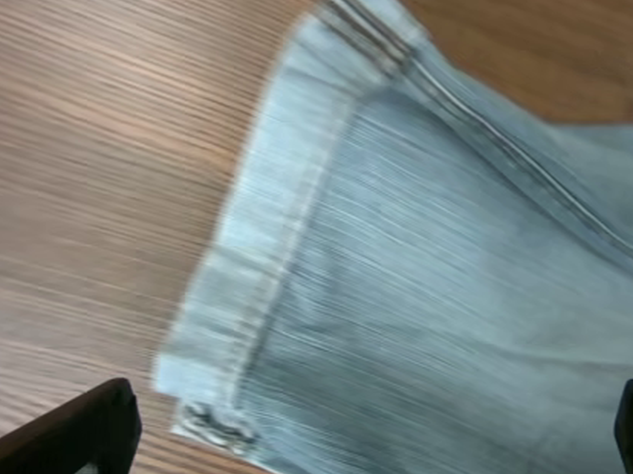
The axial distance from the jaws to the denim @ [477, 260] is 13 cm.
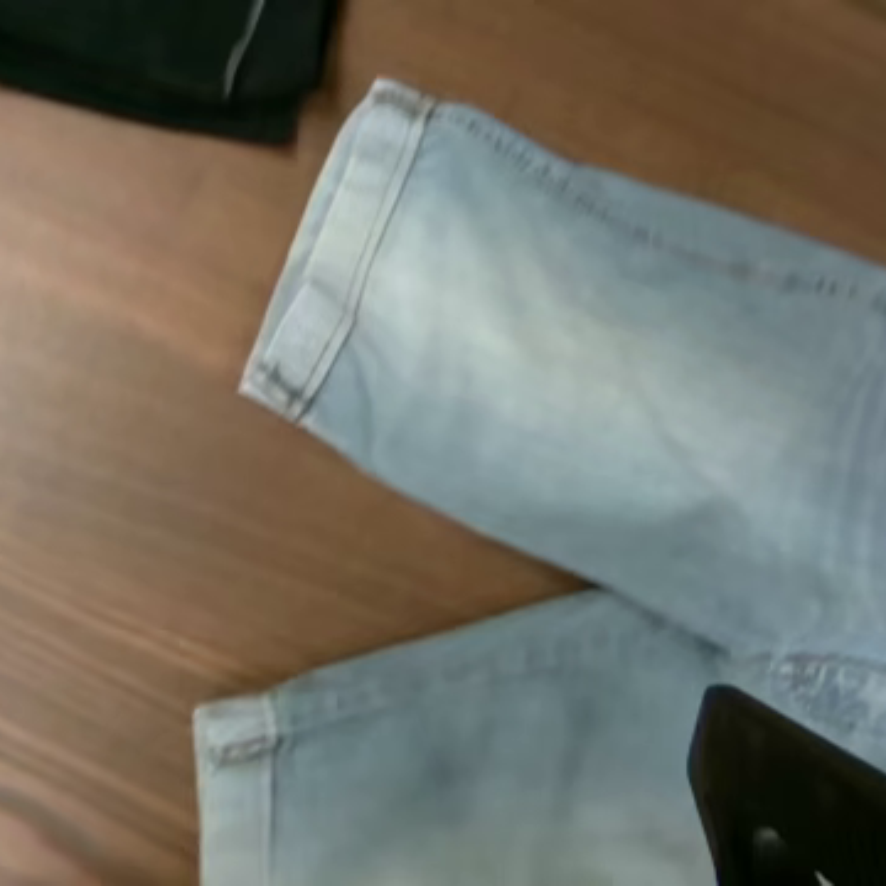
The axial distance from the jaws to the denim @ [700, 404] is 35 cm.
